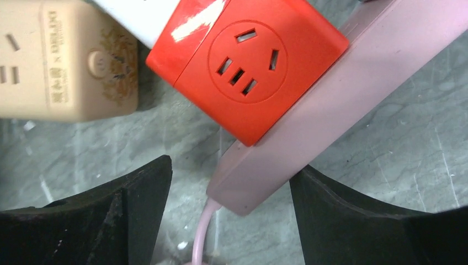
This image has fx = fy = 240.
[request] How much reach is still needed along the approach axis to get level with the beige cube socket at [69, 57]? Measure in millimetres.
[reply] 11 millimetres
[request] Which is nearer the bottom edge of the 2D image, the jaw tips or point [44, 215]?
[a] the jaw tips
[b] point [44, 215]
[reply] b
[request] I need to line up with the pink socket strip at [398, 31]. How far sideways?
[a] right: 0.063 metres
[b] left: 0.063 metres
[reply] a
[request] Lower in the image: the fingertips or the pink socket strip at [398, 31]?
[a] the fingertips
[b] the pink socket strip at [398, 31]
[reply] a
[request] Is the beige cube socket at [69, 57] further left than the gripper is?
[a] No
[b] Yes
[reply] b
